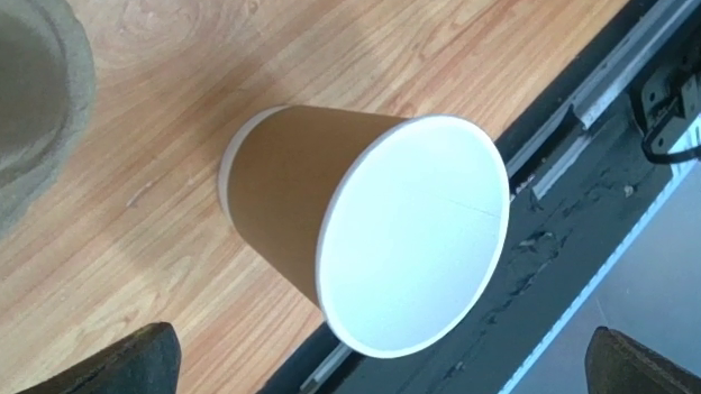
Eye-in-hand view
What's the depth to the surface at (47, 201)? 26.3 cm
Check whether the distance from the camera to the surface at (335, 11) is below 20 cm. No
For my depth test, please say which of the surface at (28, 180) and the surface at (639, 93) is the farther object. The surface at (639, 93)
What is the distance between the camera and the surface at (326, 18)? 31.5 cm
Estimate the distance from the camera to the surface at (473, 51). 37.6 cm
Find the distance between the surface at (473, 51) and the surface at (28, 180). 23.7 cm
